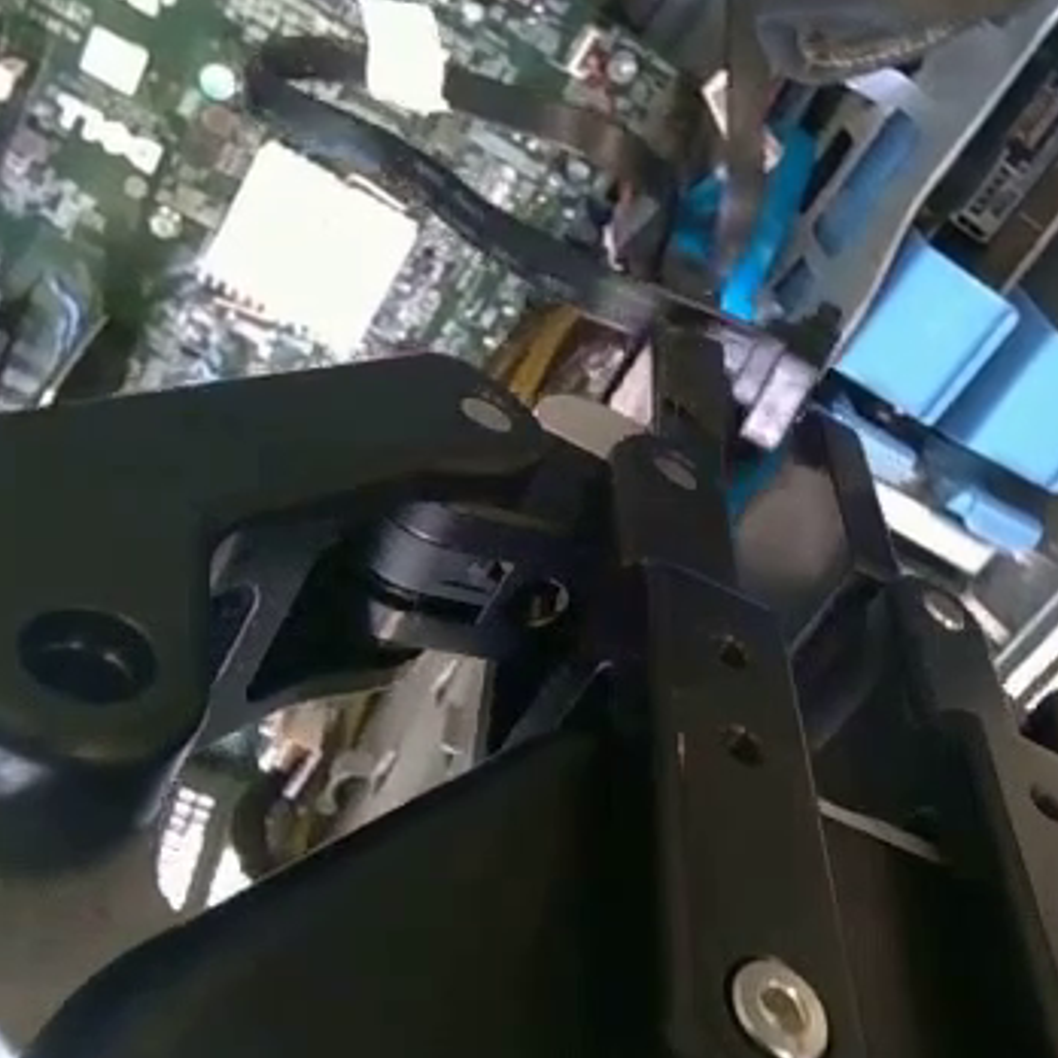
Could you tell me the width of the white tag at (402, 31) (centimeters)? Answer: ~1.9 centimeters
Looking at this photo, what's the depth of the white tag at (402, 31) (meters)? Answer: ~0.298 meters
